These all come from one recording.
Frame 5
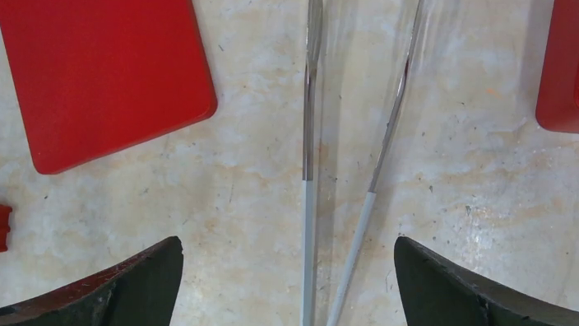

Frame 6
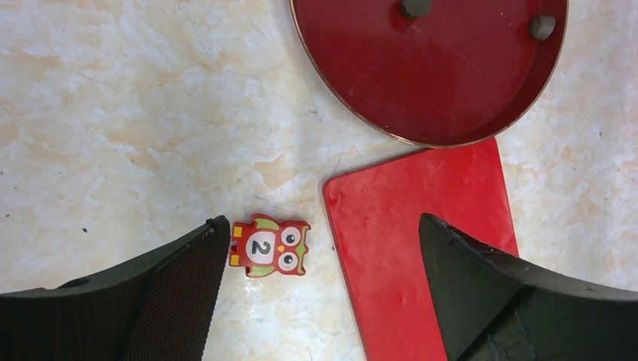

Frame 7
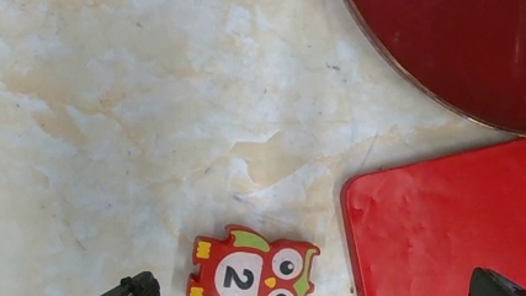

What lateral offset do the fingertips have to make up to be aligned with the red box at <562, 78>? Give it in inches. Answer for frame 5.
Roughly 6.4 inches right.
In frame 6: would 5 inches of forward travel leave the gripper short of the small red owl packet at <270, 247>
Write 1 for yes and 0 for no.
0
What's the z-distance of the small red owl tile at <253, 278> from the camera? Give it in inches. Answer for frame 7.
About 11.6 inches.
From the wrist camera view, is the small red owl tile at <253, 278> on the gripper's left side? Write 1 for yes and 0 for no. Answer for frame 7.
1
